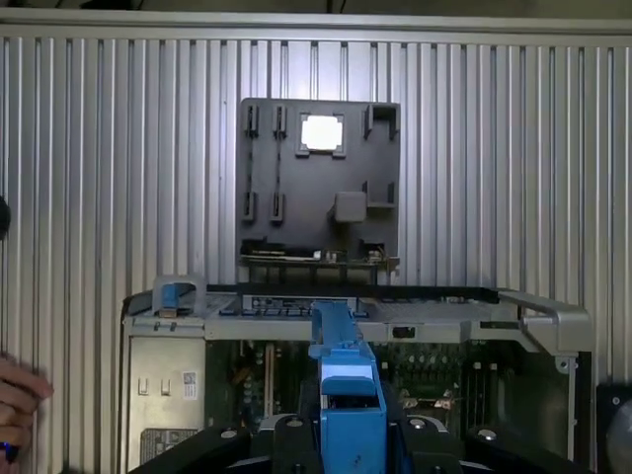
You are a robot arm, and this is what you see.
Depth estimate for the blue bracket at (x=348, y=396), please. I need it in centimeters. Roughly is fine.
Approximately 11 cm.

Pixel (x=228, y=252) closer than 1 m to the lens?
yes

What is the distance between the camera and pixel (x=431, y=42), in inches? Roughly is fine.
Close to 20 in.

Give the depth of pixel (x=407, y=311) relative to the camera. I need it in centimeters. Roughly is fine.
Roughly 40 cm.

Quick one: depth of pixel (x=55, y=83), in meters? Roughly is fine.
The depth is 0.50 m.

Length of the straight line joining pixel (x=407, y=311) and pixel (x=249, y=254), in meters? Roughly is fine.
0.18 m

